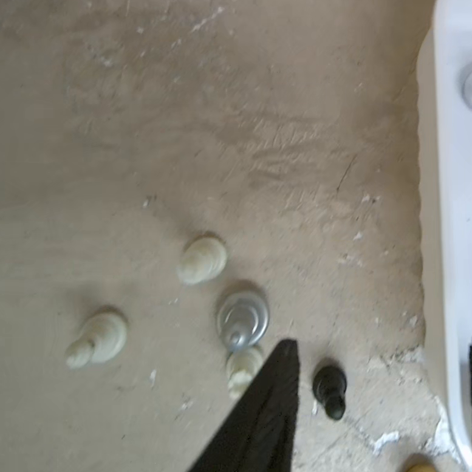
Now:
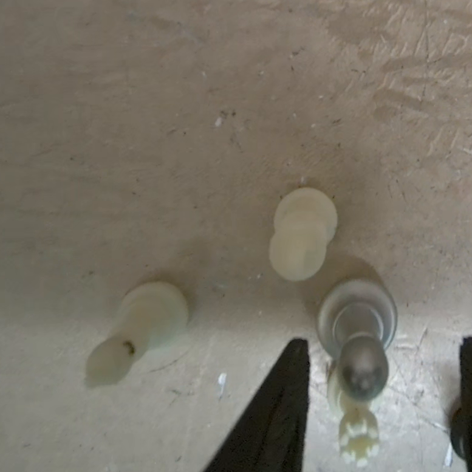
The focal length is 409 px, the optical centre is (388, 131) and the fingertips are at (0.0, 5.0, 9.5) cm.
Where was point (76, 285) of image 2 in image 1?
[48, 323]
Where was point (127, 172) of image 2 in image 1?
[83, 243]
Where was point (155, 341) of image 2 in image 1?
[106, 347]
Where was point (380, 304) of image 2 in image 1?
[256, 305]
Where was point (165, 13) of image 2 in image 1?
[108, 140]
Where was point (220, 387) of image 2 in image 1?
[152, 381]
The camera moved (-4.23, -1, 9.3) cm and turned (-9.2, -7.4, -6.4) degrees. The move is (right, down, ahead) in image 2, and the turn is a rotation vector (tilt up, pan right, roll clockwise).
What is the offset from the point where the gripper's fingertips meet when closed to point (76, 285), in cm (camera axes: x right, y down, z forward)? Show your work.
Same point in image 1: (48, 323)
Lens distortion: small, but non-square pixels can throw off triangulation
Estimated depth ≈ 12.5 cm
Right of the camera ≈ -9.6 cm
Down from the camera ≈ 4.4 cm
Offset = (right, down, depth) − fingertips = (-9.6, 4.4, 12.5) − (0.0, 5.0, 9.5) = (-9.6, -0.6, 3.0) cm
Between the fingers? no
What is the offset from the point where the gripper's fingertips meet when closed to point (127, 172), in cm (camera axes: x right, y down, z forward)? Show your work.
Same point in image 1: (83, 243)
Lens distortion: small
Corrected for the turn = (83, 243) rotated by (9.2, 7.4, 6.4) degrees = (158, 141)
Parallax in x = 158 − 127 = 31 px
Pixels from centre = 158 − 388 = -230 px
Depth = (focal length × move right − pixels from centre × move ahead) / parallax = (409 × (-4.23) − (-230) × 9.3) / 31 = (-1730.07 − (-2139)) / 31 = 408.93 / 31 = 13.2 cm
Right of the camera = (x − centre x) × depth / focal length = (127 − 388) × 13.2 / 409 = -8.4 cm
Down from the camera = (y − centre y) × depth / focal length = (172 − 131) × 13.2 / 409 = 1.3 cm
Offset = (right, down, depth) − fingertips = (-8.4, 1.3, 13.2) − (0.0, 5.0, 9.5) = (-8.4, -3.7, 3.7) cm
Between the fingers? no
